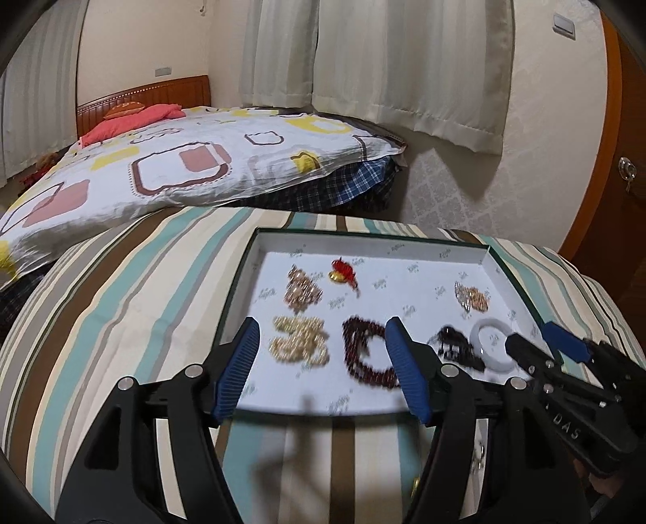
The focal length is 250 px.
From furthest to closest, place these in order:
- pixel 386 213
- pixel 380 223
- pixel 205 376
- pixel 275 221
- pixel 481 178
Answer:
pixel 386 213
pixel 481 178
pixel 380 223
pixel 275 221
pixel 205 376

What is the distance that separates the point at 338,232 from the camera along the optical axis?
0.300 meters

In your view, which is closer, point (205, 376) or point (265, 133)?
point (205, 376)

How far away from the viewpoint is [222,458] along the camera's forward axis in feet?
0.399

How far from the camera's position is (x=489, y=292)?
0.280 m

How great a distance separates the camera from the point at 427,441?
141 millimetres

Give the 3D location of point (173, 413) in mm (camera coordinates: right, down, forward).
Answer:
(-43, 44, 52)

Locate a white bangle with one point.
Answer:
[490,347]

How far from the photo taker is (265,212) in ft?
1.428

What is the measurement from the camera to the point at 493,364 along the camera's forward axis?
18.6 cm

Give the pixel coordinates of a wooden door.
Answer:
(617,202)

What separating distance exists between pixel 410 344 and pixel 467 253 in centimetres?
28.5

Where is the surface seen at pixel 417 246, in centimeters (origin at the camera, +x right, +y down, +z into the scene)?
(12.3, -1.8, 30.9)

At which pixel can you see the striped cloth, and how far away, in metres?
[141, 302], 0.218 metres

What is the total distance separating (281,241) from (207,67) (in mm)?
2705

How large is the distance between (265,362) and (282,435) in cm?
6.4

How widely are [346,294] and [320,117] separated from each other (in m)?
0.978

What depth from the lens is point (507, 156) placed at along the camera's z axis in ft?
2.000

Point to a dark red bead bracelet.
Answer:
[365,355]

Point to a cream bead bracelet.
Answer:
(298,343)

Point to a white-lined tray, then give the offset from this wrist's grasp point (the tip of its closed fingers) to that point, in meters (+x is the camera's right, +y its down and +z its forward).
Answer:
[363, 240], offset (0.050, -0.059, 0.172)

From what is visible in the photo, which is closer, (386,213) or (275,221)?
(275,221)

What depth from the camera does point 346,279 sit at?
278 mm
